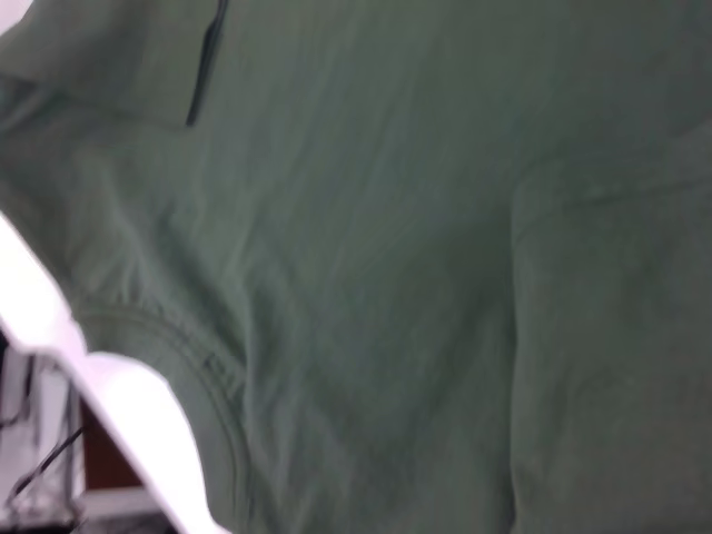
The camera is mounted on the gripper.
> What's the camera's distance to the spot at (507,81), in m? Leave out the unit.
0.257
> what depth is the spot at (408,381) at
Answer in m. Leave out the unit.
0.262
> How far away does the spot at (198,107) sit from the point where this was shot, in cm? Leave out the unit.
36.9
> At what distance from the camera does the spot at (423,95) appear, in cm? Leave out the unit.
27.9
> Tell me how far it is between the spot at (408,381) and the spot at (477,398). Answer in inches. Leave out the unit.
1.1
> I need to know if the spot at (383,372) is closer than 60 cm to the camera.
yes
